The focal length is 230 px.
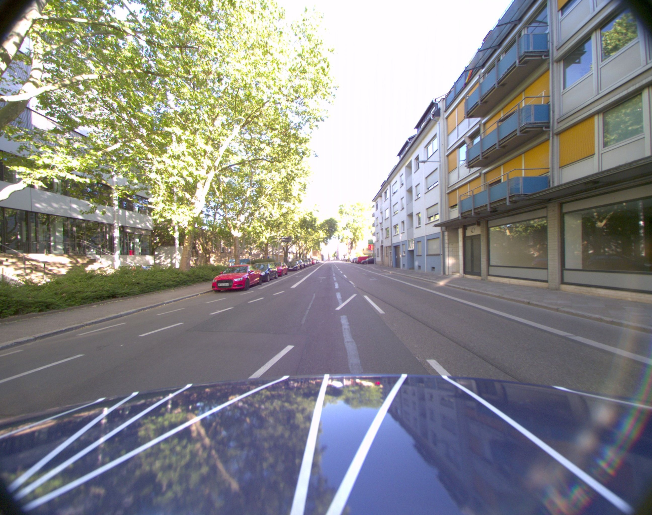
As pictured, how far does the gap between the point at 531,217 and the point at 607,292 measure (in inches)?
155

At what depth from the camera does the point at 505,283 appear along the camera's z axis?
1152 centimetres

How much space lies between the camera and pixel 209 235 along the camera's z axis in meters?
38.8

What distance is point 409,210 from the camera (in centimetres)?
2535

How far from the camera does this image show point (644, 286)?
21.1 ft

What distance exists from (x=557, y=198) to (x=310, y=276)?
1628 centimetres

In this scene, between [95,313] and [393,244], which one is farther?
[393,244]

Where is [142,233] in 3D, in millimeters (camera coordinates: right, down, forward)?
(-21267, -3088, 26317)

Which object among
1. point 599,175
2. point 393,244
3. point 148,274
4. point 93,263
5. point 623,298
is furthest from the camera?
point 393,244

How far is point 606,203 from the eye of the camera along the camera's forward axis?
7243 millimetres

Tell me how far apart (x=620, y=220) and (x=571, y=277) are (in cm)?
880

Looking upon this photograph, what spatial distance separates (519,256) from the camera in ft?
41.5

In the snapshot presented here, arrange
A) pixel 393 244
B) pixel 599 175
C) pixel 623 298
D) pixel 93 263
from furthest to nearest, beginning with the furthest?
pixel 393 244 > pixel 93 263 > pixel 599 175 > pixel 623 298

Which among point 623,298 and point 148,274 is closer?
point 623,298

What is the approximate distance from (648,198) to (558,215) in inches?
94.3

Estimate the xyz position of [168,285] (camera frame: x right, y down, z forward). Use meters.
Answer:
(-8.48, 1.34, 12.21)

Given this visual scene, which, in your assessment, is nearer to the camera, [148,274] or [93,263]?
[148,274]

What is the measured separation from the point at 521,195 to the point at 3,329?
54.9 ft

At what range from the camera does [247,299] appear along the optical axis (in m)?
10.2

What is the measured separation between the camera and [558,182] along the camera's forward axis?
871 cm

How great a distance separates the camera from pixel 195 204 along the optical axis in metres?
15.0

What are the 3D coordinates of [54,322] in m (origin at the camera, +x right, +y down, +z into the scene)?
(-7.95, 1.82, 6.68)

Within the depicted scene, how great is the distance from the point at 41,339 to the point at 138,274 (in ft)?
24.3
